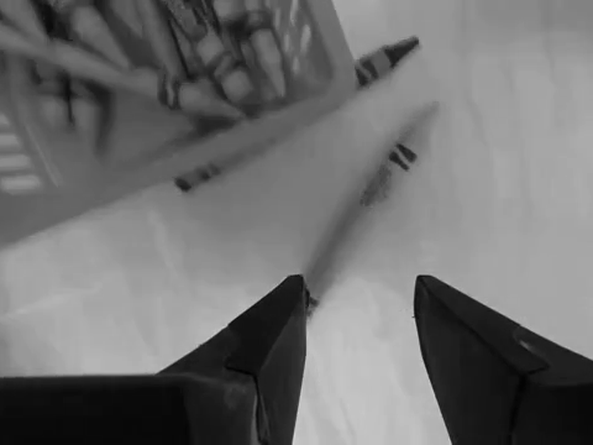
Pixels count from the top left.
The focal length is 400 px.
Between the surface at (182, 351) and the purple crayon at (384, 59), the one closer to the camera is the purple crayon at (384, 59).
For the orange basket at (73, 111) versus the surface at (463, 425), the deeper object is the orange basket at (73, 111).
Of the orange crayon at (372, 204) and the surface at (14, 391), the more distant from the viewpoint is the orange crayon at (372, 204).
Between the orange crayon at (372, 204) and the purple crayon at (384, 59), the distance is 5 cm.
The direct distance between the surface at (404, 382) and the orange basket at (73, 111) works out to 15 cm.
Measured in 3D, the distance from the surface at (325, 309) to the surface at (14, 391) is 12 cm.
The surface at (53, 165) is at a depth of 14 cm.
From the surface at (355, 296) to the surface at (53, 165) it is 12 cm.
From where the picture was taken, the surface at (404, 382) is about 15 cm away.
